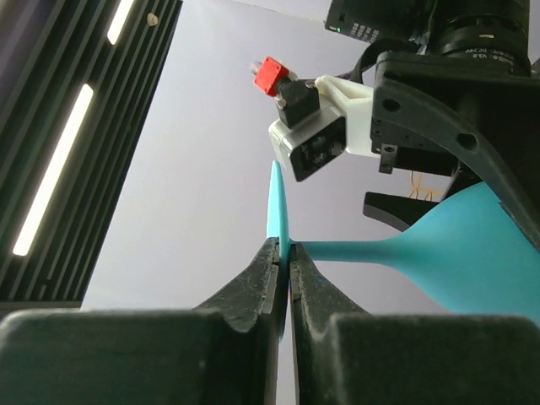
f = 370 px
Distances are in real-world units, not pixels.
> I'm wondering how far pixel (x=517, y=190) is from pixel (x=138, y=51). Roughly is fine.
Around 349 cm.
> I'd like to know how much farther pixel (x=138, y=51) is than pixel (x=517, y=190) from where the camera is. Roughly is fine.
Pixel (x=138, y=51) sits 302 cm further back.
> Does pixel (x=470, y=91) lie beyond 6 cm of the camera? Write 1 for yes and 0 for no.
1
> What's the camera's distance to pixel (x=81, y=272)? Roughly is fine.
Around 286 cm.
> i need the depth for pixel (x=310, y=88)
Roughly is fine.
Looks like 20 cm.
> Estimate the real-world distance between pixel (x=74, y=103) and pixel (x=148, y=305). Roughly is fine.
219 cm or so.
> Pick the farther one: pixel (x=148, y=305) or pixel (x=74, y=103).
Pixel (x=74, y=103) is further away.
